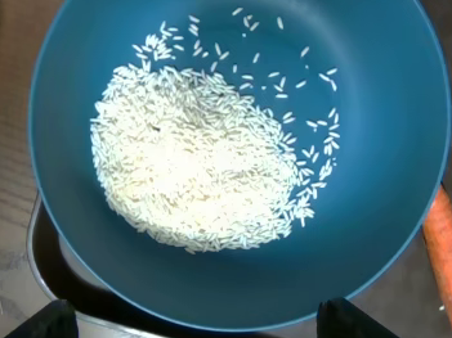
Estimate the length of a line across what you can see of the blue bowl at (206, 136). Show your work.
True size ≈ 20.1 cm
Edges: (30, 136), (448, 136)
Apparent size = 448 - 30 = 418 px
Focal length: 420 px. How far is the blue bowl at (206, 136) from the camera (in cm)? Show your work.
Distance from the camera = focal length · true size / apparent size = 420 · 20.1 / 418 = 20.2 cm
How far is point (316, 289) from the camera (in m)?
0.222
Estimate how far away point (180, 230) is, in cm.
24.4
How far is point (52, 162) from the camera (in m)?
0.206
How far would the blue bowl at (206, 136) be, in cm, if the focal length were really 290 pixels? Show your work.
Distance from the camera = focal length · true size / apparent size = 290 · 20.1 / 418 = 13.9 cm
